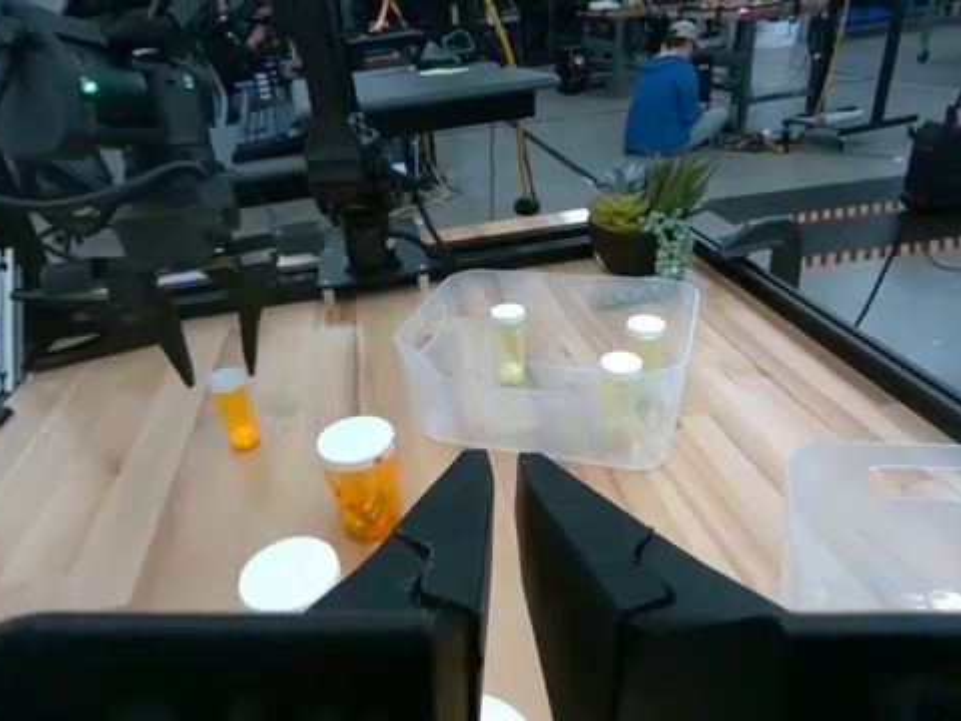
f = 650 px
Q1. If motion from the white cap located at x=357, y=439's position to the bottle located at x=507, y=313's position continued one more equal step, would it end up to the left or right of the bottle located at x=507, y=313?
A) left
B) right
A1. B) right

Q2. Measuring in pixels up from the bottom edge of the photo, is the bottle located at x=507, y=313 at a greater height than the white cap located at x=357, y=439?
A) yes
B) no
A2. A) yes

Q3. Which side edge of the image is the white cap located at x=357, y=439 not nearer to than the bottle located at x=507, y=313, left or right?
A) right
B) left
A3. A) right

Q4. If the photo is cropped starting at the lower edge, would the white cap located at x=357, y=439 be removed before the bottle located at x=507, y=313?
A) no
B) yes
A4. B) yes

